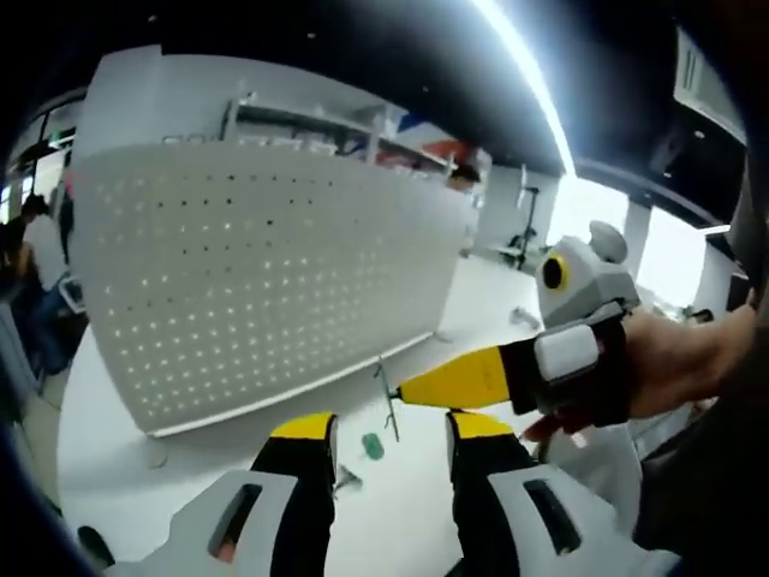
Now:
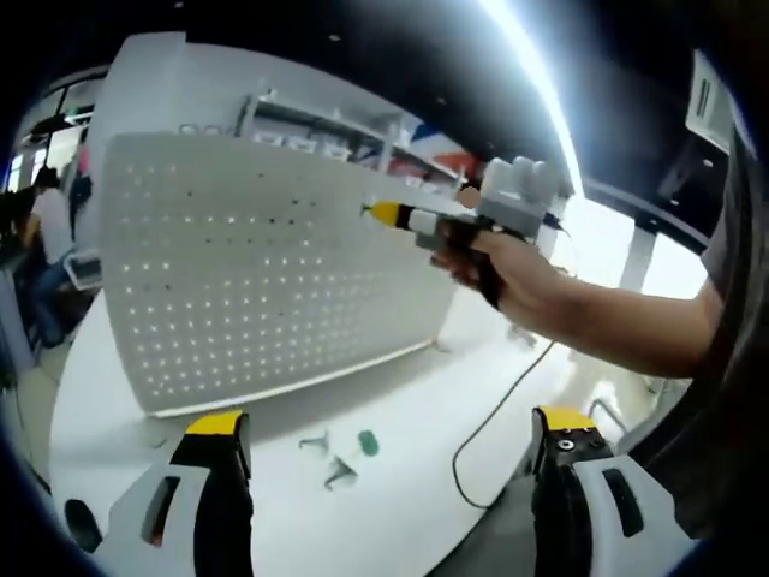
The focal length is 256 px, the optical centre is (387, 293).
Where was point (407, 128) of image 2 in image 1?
[393, 119]
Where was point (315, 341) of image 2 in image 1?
[311, 344]
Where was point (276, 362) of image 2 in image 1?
[271, 370]
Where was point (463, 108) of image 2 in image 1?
[447, 95]
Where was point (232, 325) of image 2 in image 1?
[221, 337]
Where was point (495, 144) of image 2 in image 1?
[484, 129]
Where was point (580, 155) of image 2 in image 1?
[570, 134]
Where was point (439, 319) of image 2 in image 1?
[438, 310]
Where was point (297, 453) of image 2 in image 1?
hidden
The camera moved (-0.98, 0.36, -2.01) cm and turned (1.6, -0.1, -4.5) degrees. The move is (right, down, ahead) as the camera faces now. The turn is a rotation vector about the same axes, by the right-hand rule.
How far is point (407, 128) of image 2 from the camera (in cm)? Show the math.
In image 1: (393, 119)
Lens distortion: too large to triangulate
Depth ≈ 265.3 cm
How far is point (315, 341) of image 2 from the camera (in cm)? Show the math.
In image 1: (311, 344)
Lens distortion: small
Corrected for the turn = (311, 344) rotated by (-1.6, 0.1, 4.5) degrees = (307, 345)
Parallax in x = 307 − 315 = -8 px, too small to triangulate
Depth ≈ 40.1 cm
